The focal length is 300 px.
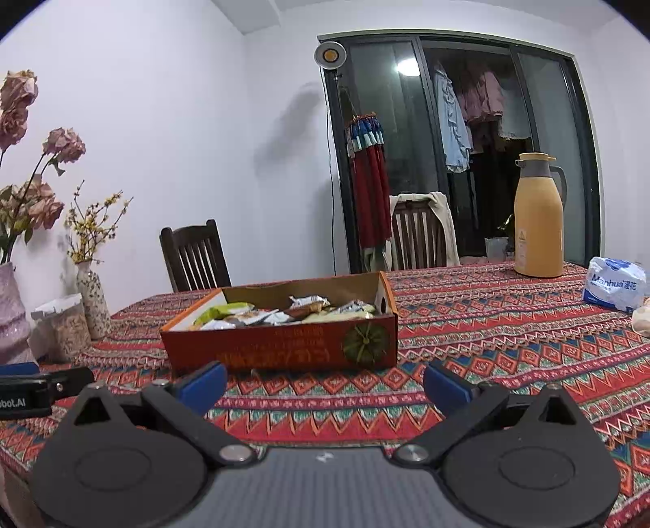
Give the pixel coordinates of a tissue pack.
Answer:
(613, 284)

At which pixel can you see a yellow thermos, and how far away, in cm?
(538, 219), 58.0 cm

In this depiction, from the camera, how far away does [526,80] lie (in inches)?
63.64

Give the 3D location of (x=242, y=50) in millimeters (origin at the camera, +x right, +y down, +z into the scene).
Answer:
(-652, -1895, 1724)

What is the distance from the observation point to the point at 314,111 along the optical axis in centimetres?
189.8

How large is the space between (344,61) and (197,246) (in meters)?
1.339

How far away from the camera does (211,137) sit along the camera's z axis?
1394 mm

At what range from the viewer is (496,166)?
10.194 ft

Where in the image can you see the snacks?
(284, 310)

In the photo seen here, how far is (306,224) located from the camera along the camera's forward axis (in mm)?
2114

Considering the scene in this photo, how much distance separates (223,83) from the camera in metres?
1.487

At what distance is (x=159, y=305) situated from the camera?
81.9 cm

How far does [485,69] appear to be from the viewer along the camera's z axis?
2002 millimetres

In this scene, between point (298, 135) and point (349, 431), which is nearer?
point (349, 431)

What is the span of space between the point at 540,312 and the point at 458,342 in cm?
19.6

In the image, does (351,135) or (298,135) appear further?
(298,135)

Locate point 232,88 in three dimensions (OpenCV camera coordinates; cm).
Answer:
(-62.7, -137.0, 161.4)

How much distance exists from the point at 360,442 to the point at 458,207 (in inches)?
138.07

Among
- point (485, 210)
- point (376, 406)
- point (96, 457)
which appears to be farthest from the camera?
point (485, 210)

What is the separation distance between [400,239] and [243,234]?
957mm
